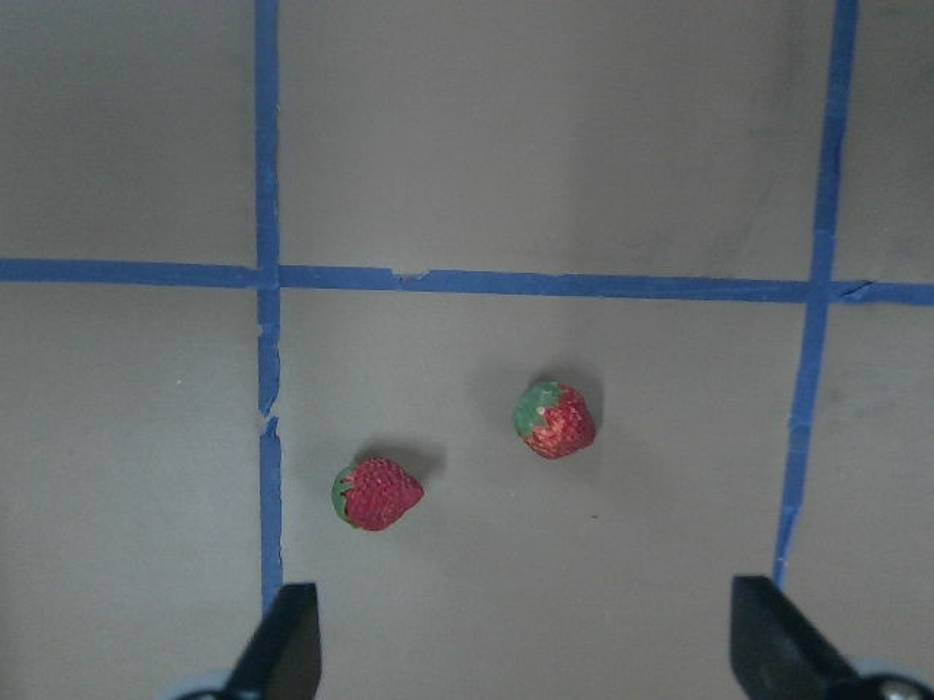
Input: Tell me the width of the red strawberry at (374, 492) in the real world. No need to be exact.
Output: Looks like 3 cm.
Input: How far from the camera would you say the red strawberry at (374, 492) is? No need to be exact.
Output: Maybe 29 cm.
